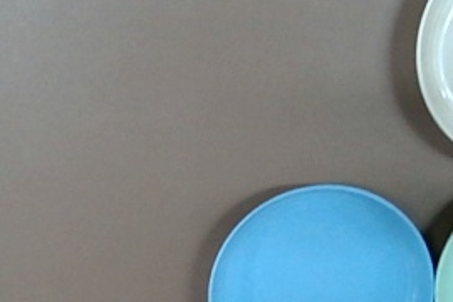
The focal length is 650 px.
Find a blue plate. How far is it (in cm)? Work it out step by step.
Pixel: (322, 274)
Endpoints: (210, 292), (432, 292)
Size in the image = 432 − 210 = 222 px
True size ≈ 19.5 cm
Depth = focal length × true size ÷ size in the image = 650 × 19.5 ÷ 222 = 57.1 cm
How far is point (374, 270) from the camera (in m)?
0.58
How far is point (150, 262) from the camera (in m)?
0.58
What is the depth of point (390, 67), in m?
0.55
